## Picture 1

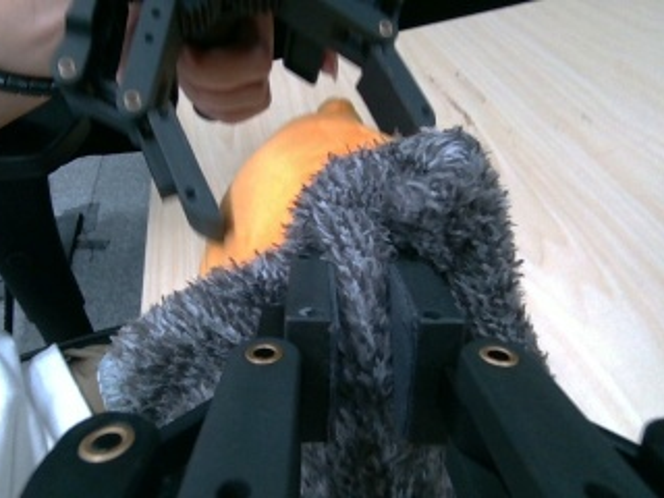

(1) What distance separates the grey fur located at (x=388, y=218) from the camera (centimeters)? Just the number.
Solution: 9.6
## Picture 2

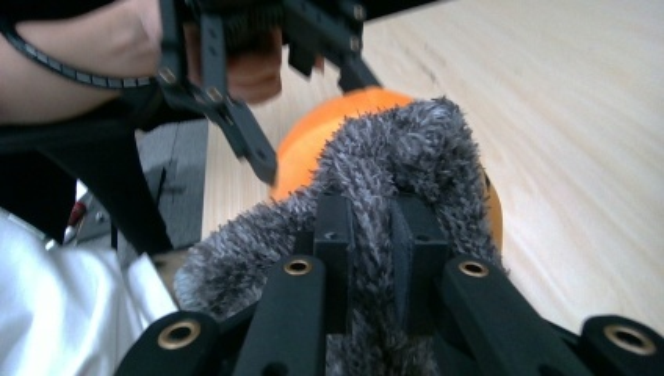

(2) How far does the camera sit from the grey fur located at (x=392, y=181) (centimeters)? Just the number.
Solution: 9.8
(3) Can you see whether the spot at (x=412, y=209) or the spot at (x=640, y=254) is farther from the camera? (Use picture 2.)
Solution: spot at (x=640, y=254)
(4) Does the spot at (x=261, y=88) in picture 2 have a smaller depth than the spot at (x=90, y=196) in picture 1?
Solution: Yes
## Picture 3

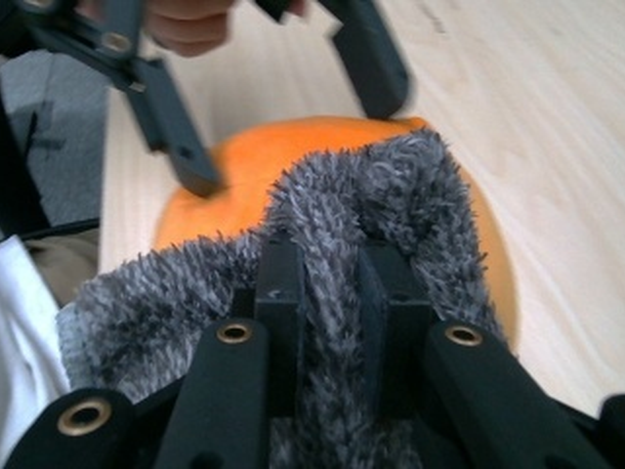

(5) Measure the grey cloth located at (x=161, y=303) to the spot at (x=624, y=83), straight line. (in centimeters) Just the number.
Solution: 34.4
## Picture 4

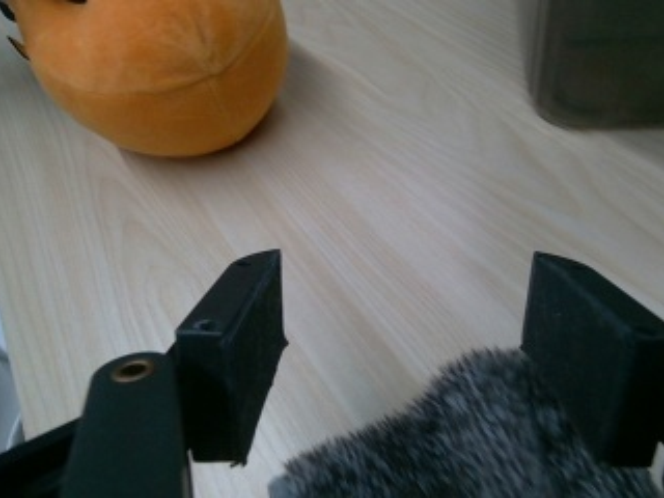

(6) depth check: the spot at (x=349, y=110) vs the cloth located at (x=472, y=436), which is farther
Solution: spot at (x=349, y=110)
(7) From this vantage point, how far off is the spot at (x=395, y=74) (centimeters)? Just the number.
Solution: 27.5
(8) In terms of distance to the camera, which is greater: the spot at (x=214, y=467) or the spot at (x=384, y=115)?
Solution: spot at (x=384, y=115)
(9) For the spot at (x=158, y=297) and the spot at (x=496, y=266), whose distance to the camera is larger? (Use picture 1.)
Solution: spot at (x=158, y=297)
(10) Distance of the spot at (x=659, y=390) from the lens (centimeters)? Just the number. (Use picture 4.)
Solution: 6.7
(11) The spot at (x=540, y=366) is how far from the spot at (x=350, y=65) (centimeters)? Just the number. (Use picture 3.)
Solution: 15.5
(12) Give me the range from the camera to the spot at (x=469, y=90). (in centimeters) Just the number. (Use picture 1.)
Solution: 40.4
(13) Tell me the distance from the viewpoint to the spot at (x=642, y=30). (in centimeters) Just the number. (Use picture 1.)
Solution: 44.4
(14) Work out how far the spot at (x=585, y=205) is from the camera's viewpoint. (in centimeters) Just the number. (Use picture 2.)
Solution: 23.7
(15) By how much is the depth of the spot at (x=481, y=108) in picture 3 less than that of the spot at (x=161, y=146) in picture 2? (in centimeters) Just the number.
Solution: 134.5
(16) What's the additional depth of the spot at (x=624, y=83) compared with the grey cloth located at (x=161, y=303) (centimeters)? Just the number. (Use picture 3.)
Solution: 21.1
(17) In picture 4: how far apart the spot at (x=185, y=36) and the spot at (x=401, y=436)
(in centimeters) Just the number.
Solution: 18.4
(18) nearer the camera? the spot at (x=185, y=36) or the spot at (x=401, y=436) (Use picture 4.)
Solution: spot at (x=401, y=436)
